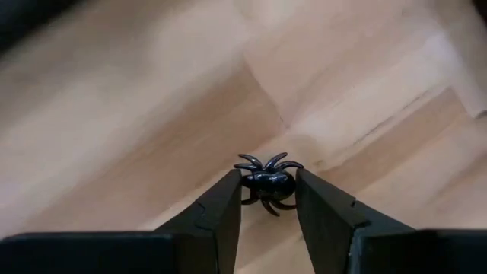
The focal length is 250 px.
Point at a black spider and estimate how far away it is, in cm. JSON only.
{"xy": [271, 183], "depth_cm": 10.3}
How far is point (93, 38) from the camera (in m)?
0.109
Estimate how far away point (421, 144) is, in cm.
11.3
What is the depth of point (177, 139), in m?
0.113
